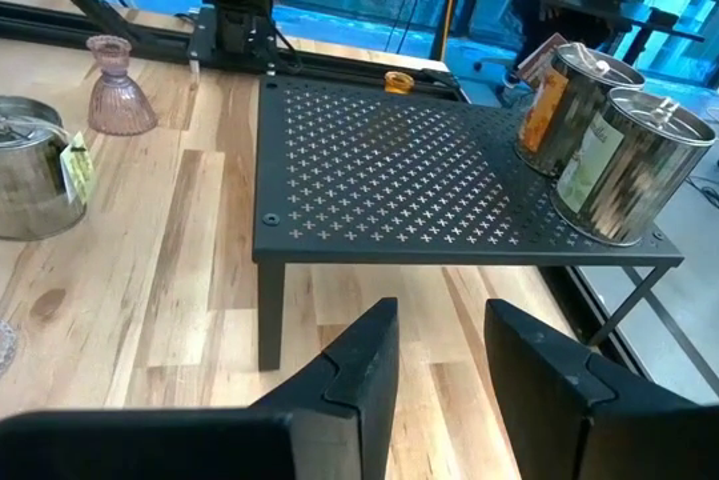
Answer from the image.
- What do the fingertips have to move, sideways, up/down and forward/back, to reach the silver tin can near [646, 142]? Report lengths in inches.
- 5.6 inches to the right; 0.8 inches up; 7.2 inches forward
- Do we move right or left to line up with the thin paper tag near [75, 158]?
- left
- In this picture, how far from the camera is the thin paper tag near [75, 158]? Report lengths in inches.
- about 13.6 inches
